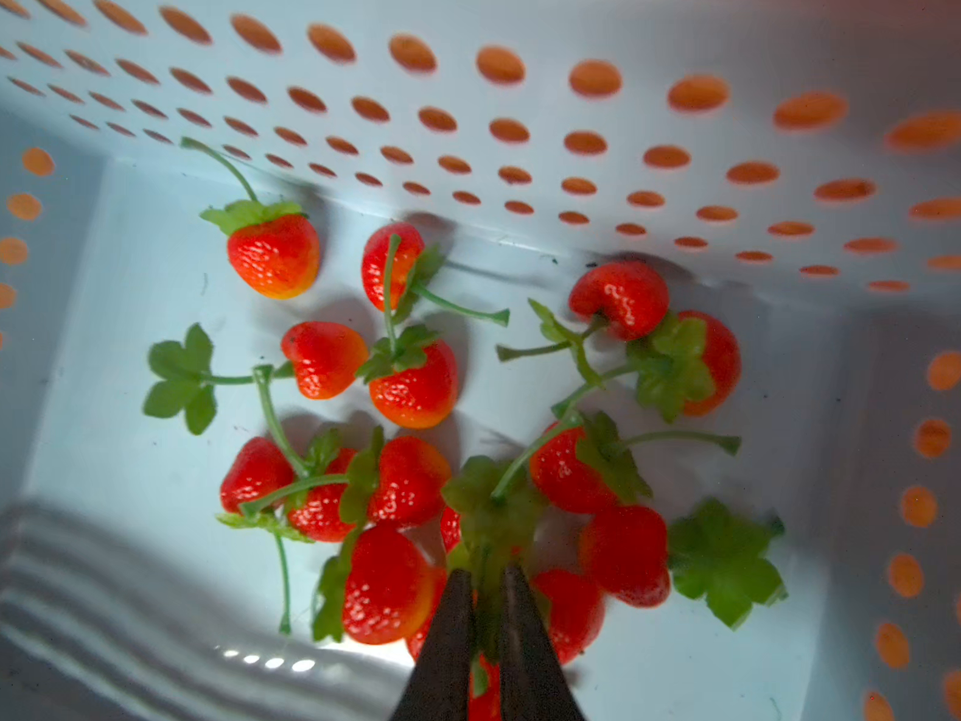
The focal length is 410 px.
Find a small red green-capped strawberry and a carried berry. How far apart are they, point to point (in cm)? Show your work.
Small red green-capped strawberry: pixel (326, 351), depth ≈ 12.6 cm
Carried berry: pixel (391, 574), depth ≈ 11.3 cm
Offset across the image ≈ 6.2 cm
Depth offset = 12.6 - 11.3 = 1.3 cm
Total distance = √(offset across the image² + depth offset²) = √(6.2² + 1.3²) = 6.3 cm
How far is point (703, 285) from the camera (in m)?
0.121
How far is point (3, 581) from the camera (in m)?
0.155
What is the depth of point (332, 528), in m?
0.120
